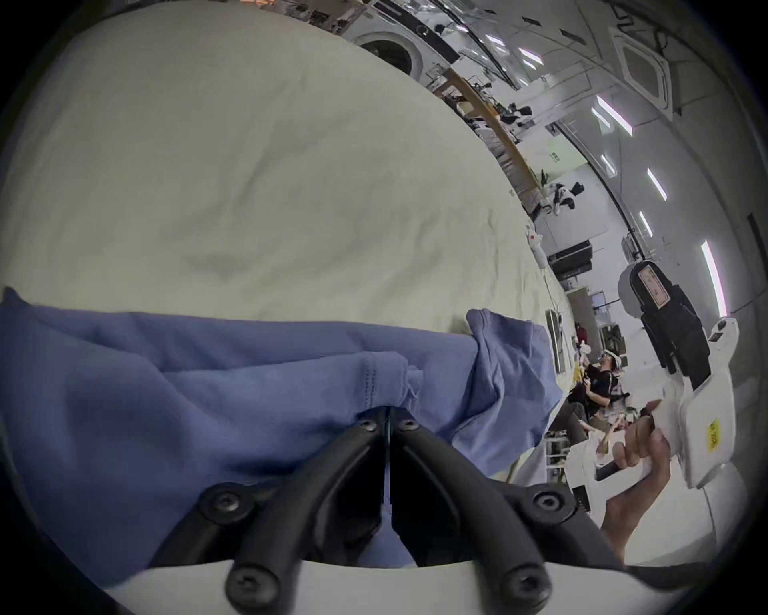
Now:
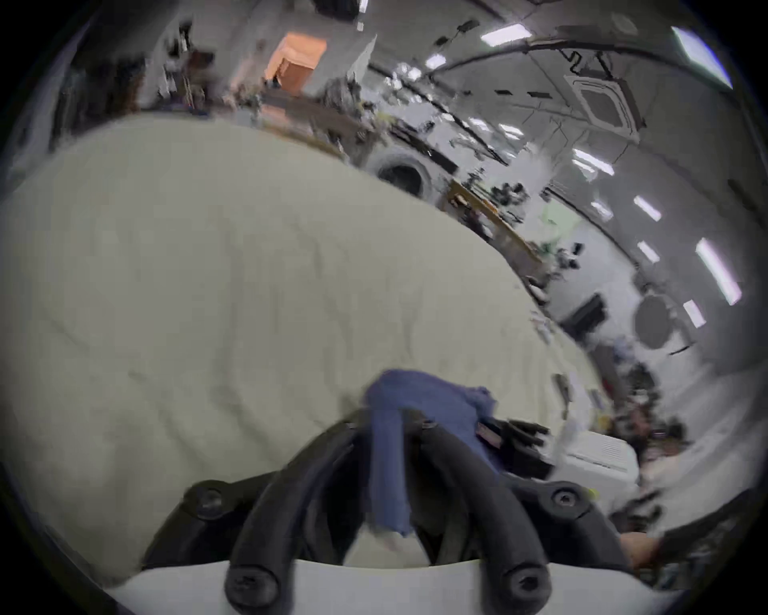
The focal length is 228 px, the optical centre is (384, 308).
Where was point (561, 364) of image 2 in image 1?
[553, 299]
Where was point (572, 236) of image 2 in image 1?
[573, 176]
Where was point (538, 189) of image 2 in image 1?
[546, 121]
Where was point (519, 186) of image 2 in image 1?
[526, 109]
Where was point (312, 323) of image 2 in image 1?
out of view
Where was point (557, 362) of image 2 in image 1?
[550, 296]
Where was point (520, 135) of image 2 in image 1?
[539, 64]
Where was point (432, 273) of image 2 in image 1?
[380, 111]
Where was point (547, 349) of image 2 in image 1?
[542, 277]
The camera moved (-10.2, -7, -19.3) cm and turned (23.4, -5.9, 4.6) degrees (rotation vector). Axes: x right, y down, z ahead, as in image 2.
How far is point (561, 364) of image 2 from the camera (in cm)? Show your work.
Match in image 1: (553, 299)
Lens distortion: too large to triangulate
Depth by eye: about 72.1 cm
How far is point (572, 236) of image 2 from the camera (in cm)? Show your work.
Match in image 1: (573, 176)
Lens distortion: too large to triangulate
Depth by eye: about 363.4 cm
